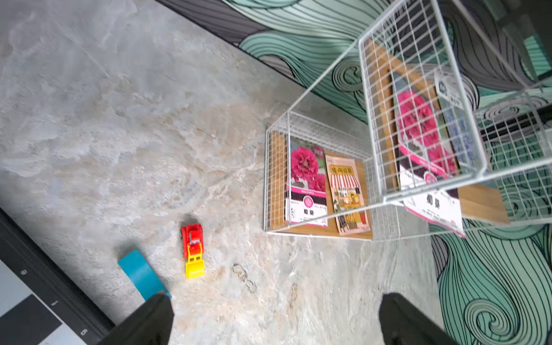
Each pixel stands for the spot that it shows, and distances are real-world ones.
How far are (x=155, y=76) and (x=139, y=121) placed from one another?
0.086 metres

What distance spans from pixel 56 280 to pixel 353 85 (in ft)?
2.167

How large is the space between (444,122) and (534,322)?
0.638 m

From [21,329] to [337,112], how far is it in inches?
25.92

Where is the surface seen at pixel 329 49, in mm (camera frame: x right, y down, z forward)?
(124, -266, 518)

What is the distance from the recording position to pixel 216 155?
0.398 metres

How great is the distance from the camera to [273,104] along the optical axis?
1.658 ft

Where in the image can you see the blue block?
(139, 272)

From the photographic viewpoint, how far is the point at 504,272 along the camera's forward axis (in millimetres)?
608

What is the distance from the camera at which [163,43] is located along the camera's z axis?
15.83 inches

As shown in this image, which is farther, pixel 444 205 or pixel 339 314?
pixel 339 314

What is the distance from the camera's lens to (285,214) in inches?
16.33

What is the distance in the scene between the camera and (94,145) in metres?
0.305

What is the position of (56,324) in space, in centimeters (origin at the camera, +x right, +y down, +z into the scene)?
(-22.1, 14.3, 21.5)

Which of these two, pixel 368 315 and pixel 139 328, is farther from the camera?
pixel 368 315

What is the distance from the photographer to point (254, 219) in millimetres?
404

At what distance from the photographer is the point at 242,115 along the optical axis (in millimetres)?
451

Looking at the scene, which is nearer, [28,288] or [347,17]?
[28,288]
